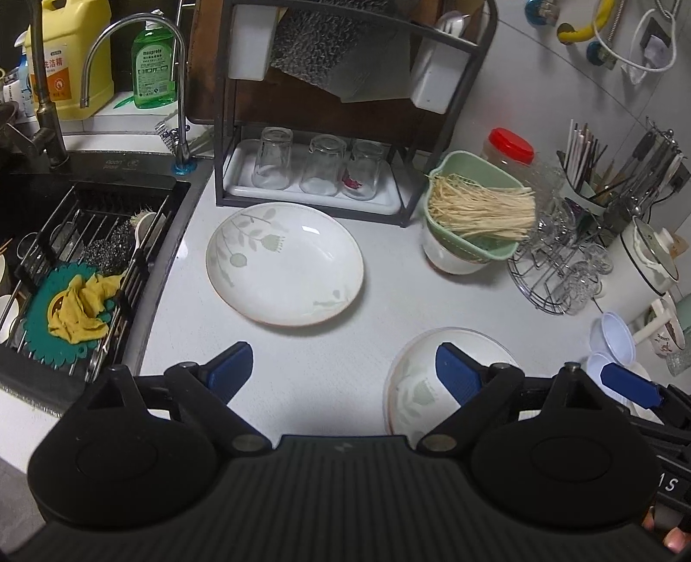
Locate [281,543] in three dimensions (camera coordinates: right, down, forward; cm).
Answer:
(-0.9, 4.1, 3.5)

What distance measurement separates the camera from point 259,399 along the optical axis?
0.294 meters

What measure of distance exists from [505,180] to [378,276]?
231 millimetres

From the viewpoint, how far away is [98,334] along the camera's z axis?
1.130 ft

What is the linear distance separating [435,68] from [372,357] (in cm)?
34.5

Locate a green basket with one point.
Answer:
(475, 212)

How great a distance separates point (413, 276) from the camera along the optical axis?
447mm

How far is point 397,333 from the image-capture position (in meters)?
0.383

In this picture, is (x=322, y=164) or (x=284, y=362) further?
(x=322, y=164)

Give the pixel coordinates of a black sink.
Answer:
(65, 216)

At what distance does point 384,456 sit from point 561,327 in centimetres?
54.8

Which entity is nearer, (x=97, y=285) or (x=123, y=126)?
(x=97, y=285)

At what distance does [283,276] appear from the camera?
38.9 cm

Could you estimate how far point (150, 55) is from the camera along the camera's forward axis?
40.9cm

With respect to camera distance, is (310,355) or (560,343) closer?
(310,355)

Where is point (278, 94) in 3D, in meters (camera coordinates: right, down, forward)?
(-0.096, -0.258, 0.415)

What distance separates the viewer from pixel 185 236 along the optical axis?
1.289 feet

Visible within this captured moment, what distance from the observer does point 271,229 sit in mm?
421

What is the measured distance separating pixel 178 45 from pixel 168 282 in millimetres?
326
